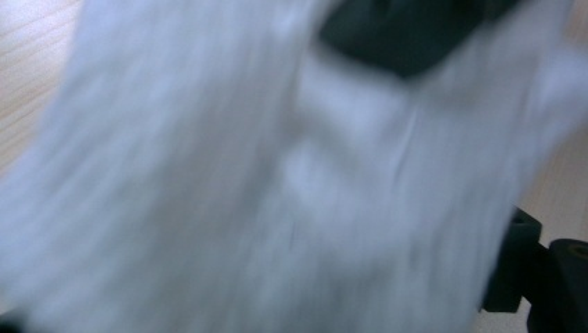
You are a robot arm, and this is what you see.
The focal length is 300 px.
Measured from the camera, the spot at pixel [74, 214] is eighty-five millimetres away.
In camera coordinates, the spot at pixel [56, 115] has a depth of one hundred thirty millimetres.
In this photo, of the spot at pixel [33, 224] and the spot at pixel [129, 103], the one closer to the camera is the spot at pixel [33, 224].
Seen from the camera, the spot at pixel [54, 181] lies at a depth of ninety-one millimetres.
